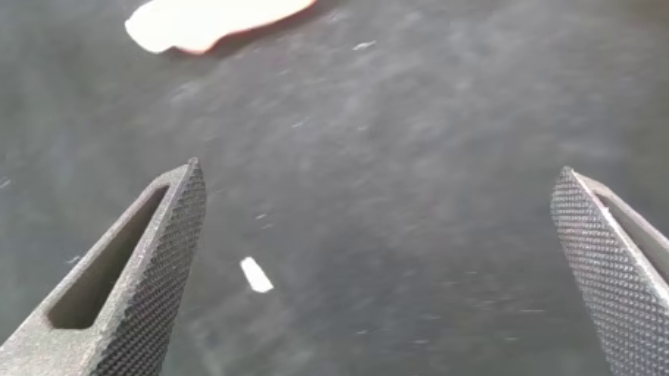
**Which is nearer in depth, the spot at 260,229 or the spot at 59,300?**
spot at 59,300

**Which is nearer in depth, the spot at 246,6 or the spot at 19,364?**
spot at 19,364

**How far into the scene is the spot at 205,265, counting from the camera? (Unit: mm)**
261

**Distance of the spot at 540,55 from the lens? (Unit: mm)**
263

**What is the depth value of the spot at 472,58? (Unit: mm)**
272

**Tell me the distance between the spot at 246,6 and the spot at 205,265. (Unit: mm)**
165

**How far is the spot at 19,364 away from the spot at 472,58? (Unit: mm)**
257

